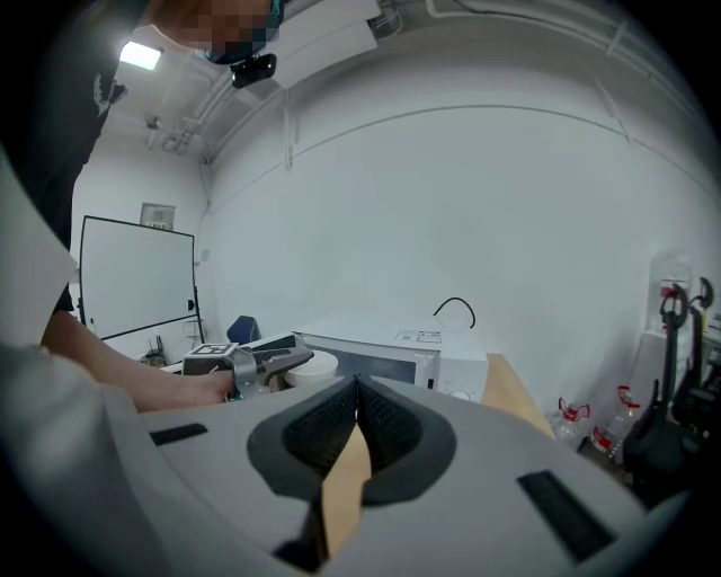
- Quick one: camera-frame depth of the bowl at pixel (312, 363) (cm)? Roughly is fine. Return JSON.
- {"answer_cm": 27}
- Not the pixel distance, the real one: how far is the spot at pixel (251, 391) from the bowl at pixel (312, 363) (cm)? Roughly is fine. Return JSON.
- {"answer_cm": 12}
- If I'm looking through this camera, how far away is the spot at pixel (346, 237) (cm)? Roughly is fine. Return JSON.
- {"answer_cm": 92}
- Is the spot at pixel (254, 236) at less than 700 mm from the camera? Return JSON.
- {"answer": false}
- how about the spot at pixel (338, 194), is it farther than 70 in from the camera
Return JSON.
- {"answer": false}
